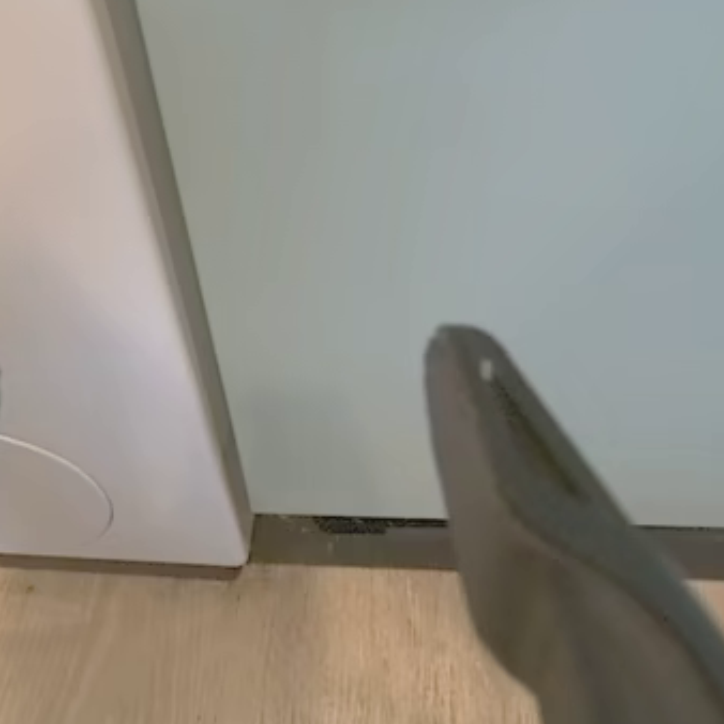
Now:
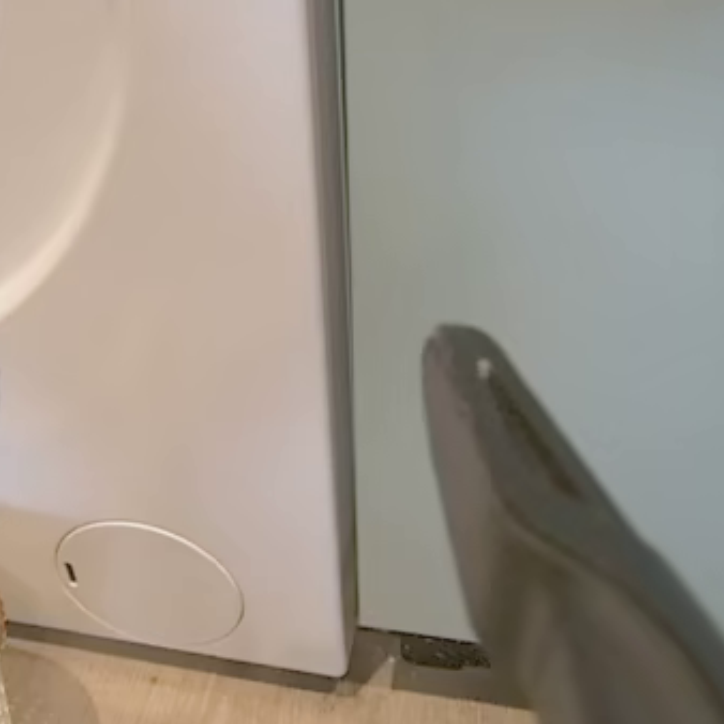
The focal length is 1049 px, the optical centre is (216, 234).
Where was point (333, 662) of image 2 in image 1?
[231, 553]
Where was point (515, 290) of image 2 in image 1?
[389, 75]
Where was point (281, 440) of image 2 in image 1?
[109, 312]
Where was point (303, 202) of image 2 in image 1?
out of view
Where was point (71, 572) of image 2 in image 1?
out of view
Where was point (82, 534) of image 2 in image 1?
out of view
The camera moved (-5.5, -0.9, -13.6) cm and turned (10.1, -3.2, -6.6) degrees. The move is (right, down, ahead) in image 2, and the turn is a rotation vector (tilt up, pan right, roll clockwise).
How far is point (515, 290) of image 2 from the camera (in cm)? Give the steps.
In image 1: (389, 75)
Lens distortion: small
Without the rotation = (389, 75) rotated by (-10.1, 3.2, 6.6) degrees = (454, 284)
Shift in x = 454 - 515 = -61 px
Pixels from centre = 454 - 216 = 238 px
Depth = (focal length * move right - pixels from centre * move ahead) / shift = (1049 * (-5.5) - 238 * (-13.6)) / (-61) = (-5769.5 - (-3236.8)) / (-61) = -2532.7 / (-61) = 41.5 cm
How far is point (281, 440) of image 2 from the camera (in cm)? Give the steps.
In image 1: (109, 312)
Lens distortion: small
Without the rotation = (109, 312) rotated by (-10.1, 3.2, 6.6) degrees = (146, 491)
Shift in x = 146 - 281 = -135 px
Pixels from centre = 146 - 216 = -70 px
Depth = (focal length * move right - pixels from centre * move ahead) / shift = (1049 * (-5.5) - (-70) * (-13.6)) / (-135) = (-5769.5 - 952) / (-135) = -6721.5 / (-135) = 49.8 cm
